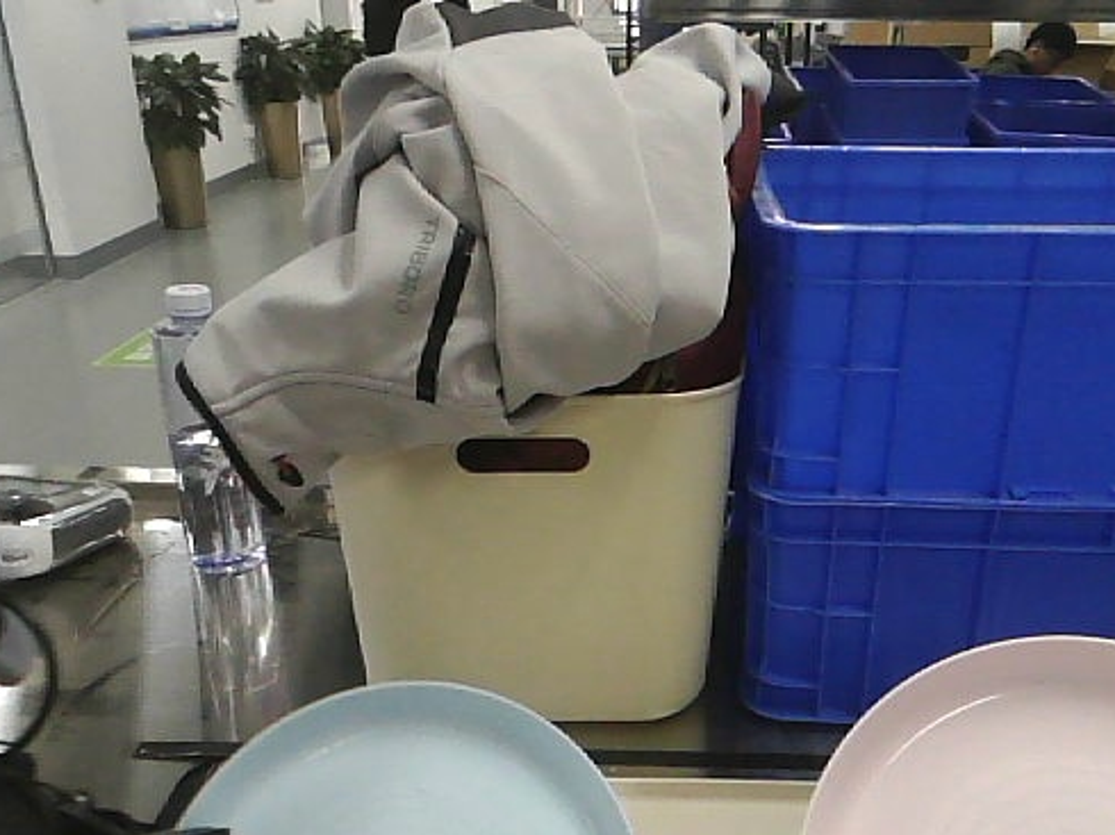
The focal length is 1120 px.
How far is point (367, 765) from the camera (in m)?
0.442
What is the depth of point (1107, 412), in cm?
63.9
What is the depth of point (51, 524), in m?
0.906
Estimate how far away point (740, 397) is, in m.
0.654
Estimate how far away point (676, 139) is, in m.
0.593
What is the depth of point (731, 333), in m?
0.660
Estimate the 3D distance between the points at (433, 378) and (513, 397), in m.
0.039
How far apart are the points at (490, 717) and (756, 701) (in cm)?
31.9
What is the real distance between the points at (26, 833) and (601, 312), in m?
0.329
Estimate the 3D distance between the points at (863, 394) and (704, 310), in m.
0.126
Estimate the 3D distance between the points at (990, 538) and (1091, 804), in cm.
31.6
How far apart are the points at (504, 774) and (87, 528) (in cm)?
63.0
